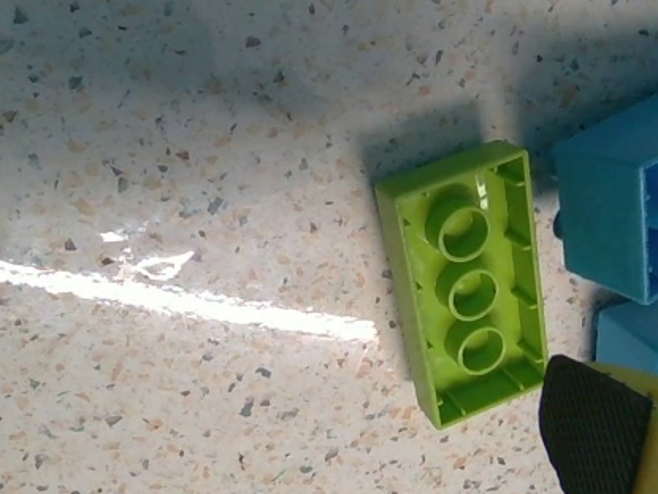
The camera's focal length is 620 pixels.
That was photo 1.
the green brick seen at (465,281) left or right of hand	right
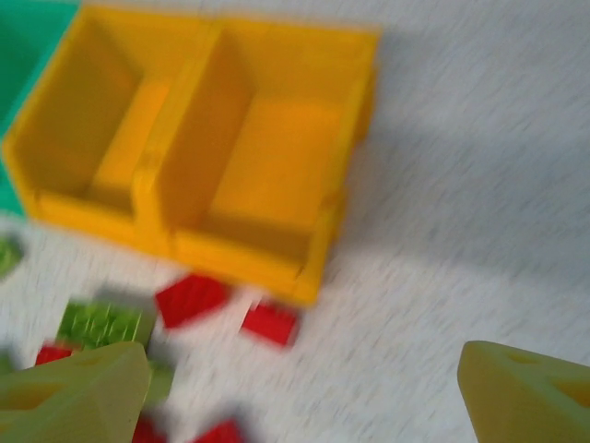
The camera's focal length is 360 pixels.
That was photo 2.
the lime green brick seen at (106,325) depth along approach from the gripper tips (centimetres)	13.6
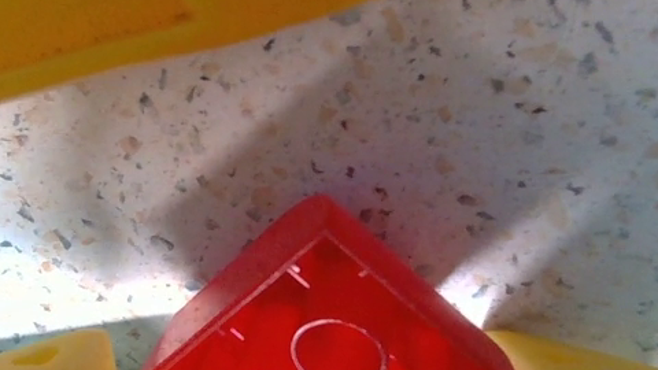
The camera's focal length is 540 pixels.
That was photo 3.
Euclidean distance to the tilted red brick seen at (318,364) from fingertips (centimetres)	2.2
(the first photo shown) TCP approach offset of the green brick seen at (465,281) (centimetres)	4.9
